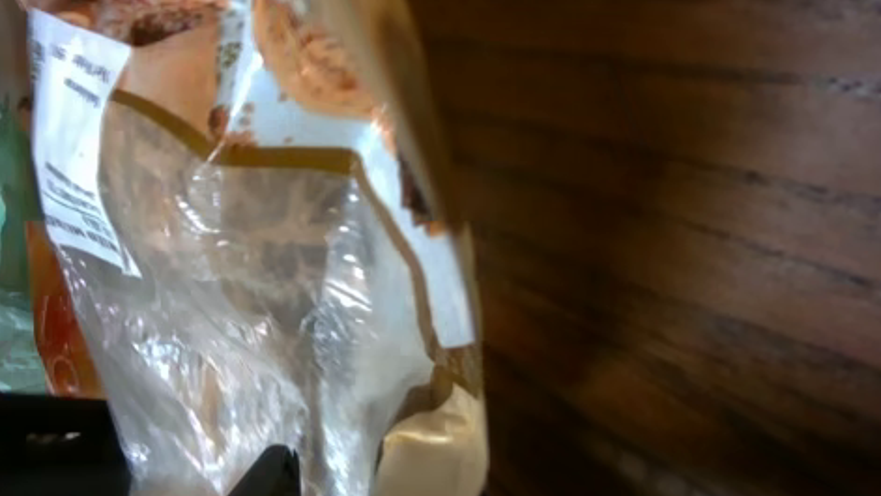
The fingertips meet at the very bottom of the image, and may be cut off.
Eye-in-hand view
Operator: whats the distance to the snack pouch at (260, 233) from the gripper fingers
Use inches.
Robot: approx. 1.6 inches
